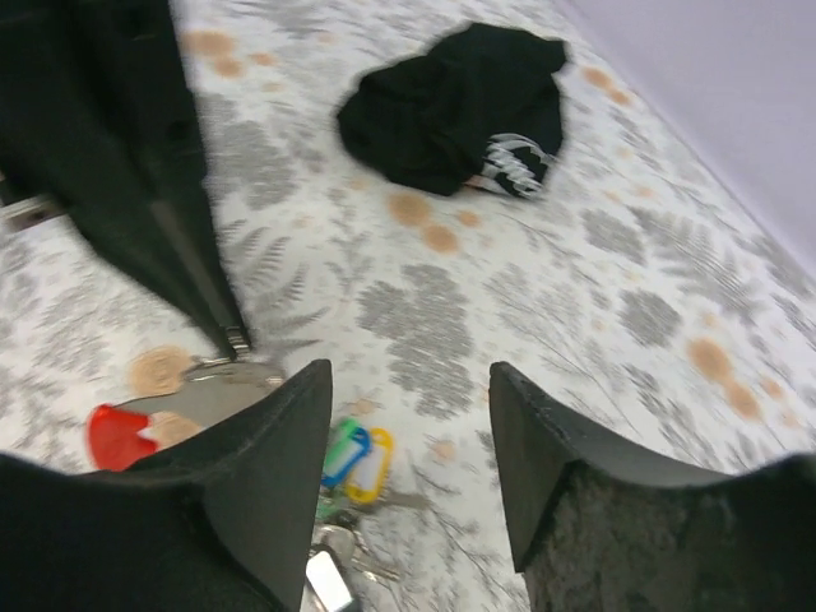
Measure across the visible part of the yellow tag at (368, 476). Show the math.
Real size ≈ 4.7 cm
Edges: (357, 501), (388, 433)
Apparent size = √((388 − 357)² + (501 − 433)²) = 75 px
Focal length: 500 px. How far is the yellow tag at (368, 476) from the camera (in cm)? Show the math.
Depth = focal length × real size ÷ apparent size = 500 × 4.7 ÷ 75 = 31.3 cm
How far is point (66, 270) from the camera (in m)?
0.345
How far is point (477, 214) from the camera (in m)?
0.451
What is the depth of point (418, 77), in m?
0.472
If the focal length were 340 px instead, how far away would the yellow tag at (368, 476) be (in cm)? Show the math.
Depth = focal length × real size ÷ apparent size = 340 × 4.7 ÷ 75 = 21.3 cm
